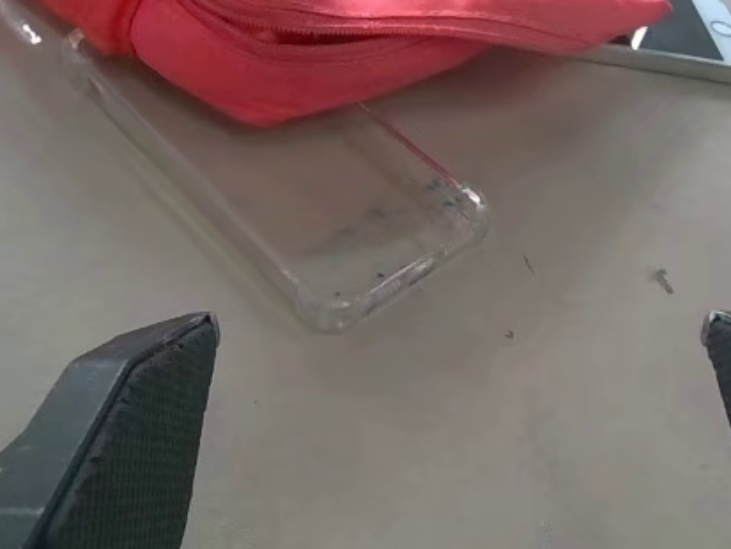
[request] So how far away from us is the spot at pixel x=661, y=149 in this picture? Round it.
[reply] 23 cm
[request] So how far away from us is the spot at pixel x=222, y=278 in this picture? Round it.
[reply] 17 cm
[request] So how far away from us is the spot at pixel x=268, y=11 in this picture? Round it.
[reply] 17 cm
